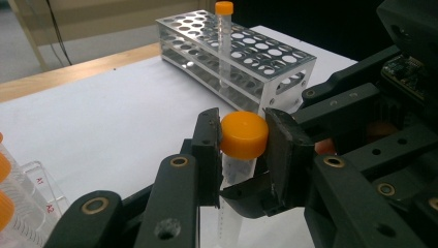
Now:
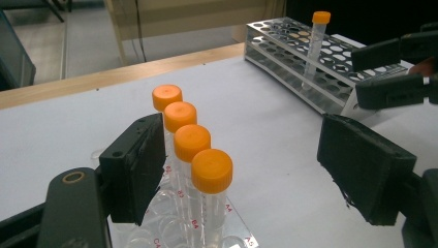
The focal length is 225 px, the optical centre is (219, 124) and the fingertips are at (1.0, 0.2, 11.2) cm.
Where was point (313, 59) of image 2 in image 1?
[225, 54]
